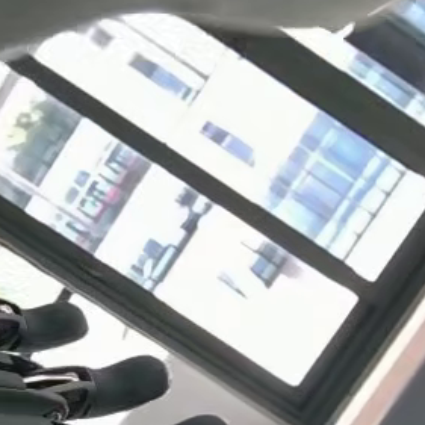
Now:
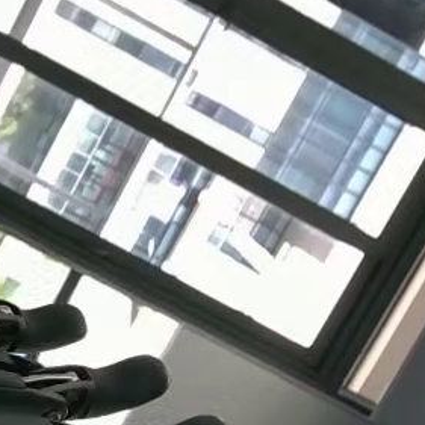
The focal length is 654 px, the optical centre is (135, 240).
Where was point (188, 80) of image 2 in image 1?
[197, 107]
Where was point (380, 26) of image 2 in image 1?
[392, 69]
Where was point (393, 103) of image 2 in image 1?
[398, 149]
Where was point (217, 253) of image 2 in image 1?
[213, 280]
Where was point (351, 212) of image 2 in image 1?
[348, 252]
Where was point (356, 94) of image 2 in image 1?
[361, 137]
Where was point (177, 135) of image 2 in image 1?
[181, 162]
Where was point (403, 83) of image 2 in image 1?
[409, 130]
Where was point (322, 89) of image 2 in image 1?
[330, 127]
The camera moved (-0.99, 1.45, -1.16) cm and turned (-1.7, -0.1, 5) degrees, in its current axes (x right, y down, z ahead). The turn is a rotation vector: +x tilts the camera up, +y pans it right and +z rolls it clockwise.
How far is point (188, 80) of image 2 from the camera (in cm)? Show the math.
In image 1: (197, 107)
Lens distortion: small
Corrected for the turn = (197, 107) rotated by (1.7, 0.1, -5) degrees = (186, 82)
Parallax in x = 186 - 188 = -2 px, too small to triangulate
Estimated depth ~ 253.4 cm
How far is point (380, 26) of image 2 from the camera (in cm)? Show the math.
In image 1: (392, 69)
Lens distortion: small
Corrected for the turn = (392, 69) rotated by (1.7, 0.1, -5) degrees = (379, 26)
Parallax in x = 379 - 380 = -1 px, too small to triangulate
Estimated depth ~ 245.2 cm
